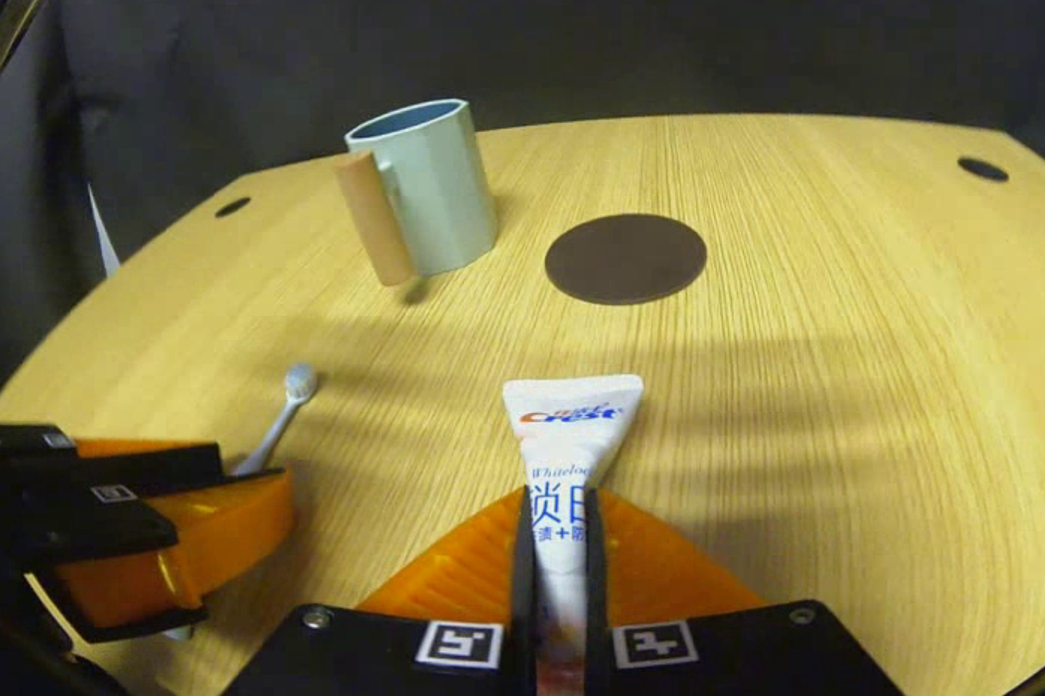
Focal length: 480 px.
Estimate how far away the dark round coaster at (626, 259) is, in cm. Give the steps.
Real span ≈ 9.1 cm
Edge pixels: (545, 259), (705, 259)
Span in pixels = 705 − 545 = 160 px
Distance from the camera = focal length × real span / span in pixels = 480 × 9.1 / 160 = 27.3 cm
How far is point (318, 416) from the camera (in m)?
0.200
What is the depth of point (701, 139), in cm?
41.3
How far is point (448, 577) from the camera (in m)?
0.090
